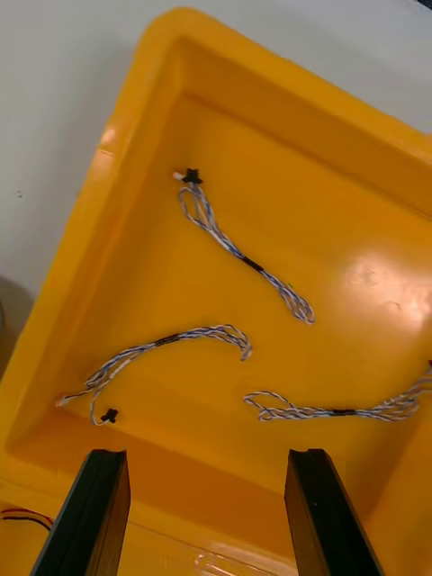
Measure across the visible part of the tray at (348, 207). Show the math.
Real size ≈ 30.9 cm
Edge pixels: (195, 545), (329, 84)
Size in the image = √((329 - 195)² + (545 - 84)²) = 480 px
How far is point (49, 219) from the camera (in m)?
0.271
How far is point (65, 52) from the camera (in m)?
0.255
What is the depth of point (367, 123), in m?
0.215
